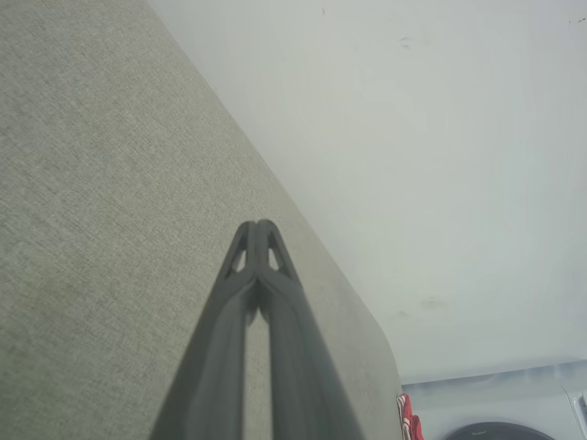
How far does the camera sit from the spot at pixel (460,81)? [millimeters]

541 millimeters

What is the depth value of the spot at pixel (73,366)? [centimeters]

14.2 centimeters

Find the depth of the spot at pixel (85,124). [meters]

0.187 meters

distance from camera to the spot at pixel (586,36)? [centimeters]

49.2 centimeters

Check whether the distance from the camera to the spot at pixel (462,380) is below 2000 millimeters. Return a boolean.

True

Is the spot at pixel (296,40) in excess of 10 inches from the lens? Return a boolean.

True

